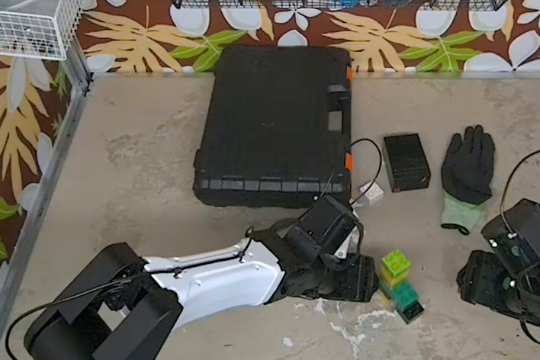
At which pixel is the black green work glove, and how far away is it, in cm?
(467, 169), 105.9 cm
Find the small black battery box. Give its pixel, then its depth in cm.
(409, 170), 101.3 cm
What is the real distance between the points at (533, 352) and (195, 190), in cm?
60.9
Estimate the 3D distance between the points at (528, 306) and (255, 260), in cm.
30.8
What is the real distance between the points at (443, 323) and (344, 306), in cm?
16.0
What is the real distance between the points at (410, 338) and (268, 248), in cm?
35.5
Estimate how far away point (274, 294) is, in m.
0.646
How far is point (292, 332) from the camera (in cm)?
87.3
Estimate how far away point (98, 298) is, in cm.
47.9
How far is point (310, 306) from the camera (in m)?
0.906
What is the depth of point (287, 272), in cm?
64.0
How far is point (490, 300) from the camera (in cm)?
68.4
